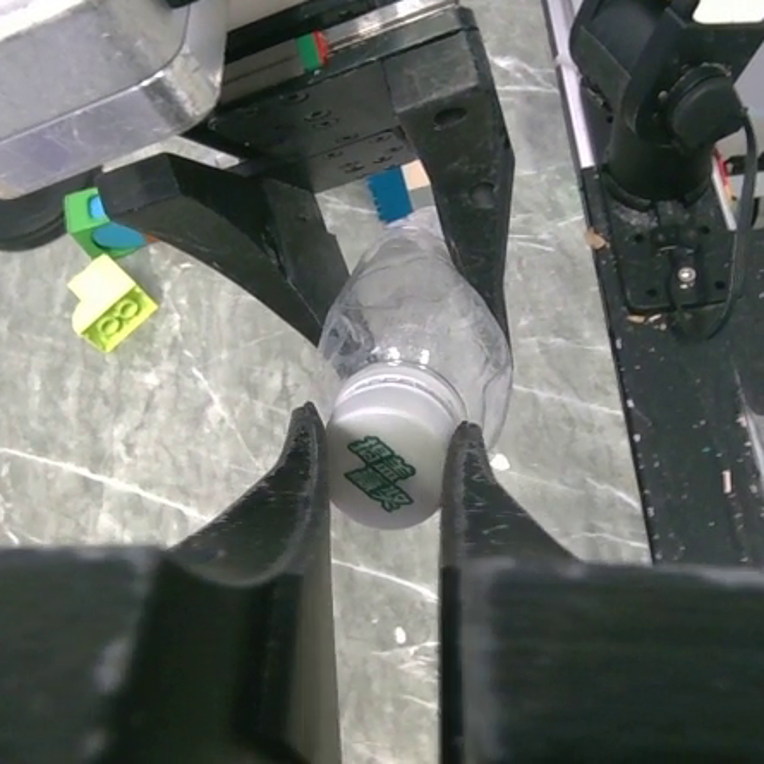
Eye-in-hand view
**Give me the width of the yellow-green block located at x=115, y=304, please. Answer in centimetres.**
5.0 centimeters.

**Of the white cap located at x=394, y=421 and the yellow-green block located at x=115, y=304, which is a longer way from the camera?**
The yellow-green block.

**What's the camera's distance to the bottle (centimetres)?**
16.6 centimeters.

